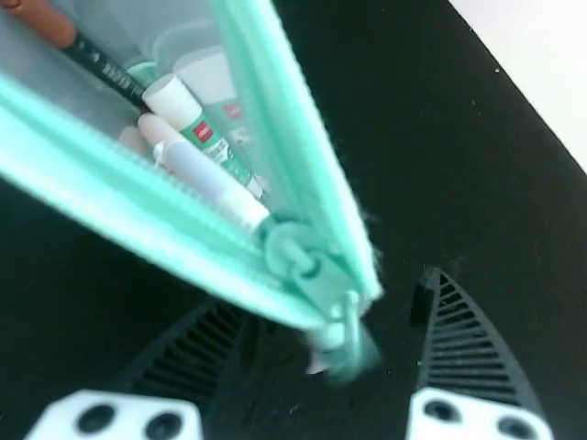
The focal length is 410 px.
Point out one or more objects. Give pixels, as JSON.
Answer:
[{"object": "teal zip slider", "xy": [299, 256]}, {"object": "dark pencil", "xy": [92, 55]}, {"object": "white pen", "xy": [205, 180]}]

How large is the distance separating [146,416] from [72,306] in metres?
0.191

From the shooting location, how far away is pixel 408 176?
31.1 cm

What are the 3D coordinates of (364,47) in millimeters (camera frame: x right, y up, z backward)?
(47, 136, -325)

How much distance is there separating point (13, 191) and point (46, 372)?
0.342 feet

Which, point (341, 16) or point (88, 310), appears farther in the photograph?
point (341, 16)

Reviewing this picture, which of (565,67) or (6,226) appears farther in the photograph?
(565,67)

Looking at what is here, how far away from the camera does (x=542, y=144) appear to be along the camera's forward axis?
0.355 metres

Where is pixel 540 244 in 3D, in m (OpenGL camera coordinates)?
(0.188, -0.019, -0.330)

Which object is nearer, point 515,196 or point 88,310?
point 88,310

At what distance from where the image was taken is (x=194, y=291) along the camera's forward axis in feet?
0.826

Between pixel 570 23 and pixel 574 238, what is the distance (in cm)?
17.1

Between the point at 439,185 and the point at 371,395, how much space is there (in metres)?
0.160

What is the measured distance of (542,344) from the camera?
308 mm

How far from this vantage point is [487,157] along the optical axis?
0.336m

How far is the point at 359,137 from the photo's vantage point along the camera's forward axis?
306 millimetres

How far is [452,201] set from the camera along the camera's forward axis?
31.7 cm

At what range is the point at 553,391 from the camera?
0.302 metres
